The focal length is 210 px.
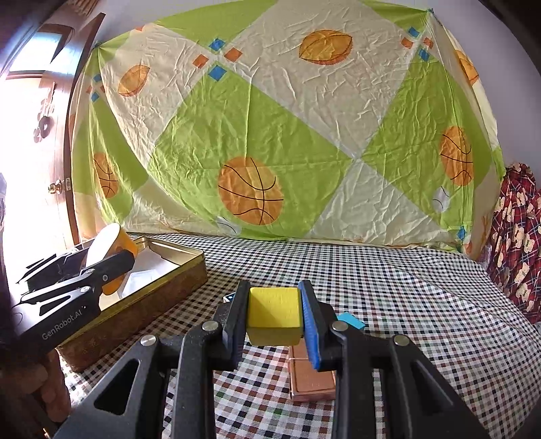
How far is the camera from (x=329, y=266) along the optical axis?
0.386 meters

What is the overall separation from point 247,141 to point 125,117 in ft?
1.340

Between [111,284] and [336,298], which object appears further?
[336,298]

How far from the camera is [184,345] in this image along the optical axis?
0.201 feet

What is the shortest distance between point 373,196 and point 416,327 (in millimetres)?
303

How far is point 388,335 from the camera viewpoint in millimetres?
203

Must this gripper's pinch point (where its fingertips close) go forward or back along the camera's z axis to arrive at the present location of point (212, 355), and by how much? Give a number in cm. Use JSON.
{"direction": "back", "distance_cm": 6.6}

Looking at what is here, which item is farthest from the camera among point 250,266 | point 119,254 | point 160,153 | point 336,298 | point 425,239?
point 160,153

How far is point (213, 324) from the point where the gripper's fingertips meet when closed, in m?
0.060

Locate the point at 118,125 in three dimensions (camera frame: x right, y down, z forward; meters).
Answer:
(-0.501, -0.348, 0.466)

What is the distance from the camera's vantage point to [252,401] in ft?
0.447

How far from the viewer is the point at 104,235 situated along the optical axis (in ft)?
0.470

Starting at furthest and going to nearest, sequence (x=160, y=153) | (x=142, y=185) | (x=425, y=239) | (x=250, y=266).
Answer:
(x=142, y=185)
(x=160, y=153)
(x=425, y=239)
(x=250, y=266)

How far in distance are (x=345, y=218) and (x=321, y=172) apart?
4.63 inches

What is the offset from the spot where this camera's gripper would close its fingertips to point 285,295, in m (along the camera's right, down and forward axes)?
(0.005, -0.004, -0.025)

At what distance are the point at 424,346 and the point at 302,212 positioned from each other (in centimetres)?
36.1

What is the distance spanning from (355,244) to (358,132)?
0.262 metres

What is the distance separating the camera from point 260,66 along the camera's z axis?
37.0cm

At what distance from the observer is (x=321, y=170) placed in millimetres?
427

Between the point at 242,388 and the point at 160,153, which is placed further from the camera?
the point at 160,153

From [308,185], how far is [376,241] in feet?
0.689

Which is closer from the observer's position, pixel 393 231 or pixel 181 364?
pixel 181 364

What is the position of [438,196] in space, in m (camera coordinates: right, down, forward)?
(0.412, -0.089, 0.391)

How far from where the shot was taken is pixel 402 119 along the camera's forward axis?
14.17 inches

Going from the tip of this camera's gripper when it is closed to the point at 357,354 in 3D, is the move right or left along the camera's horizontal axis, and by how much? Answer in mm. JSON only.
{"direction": "right", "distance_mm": 28}

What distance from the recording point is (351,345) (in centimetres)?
6.3

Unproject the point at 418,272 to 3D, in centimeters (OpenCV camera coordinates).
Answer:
(29.0, 8.0, 33.7)
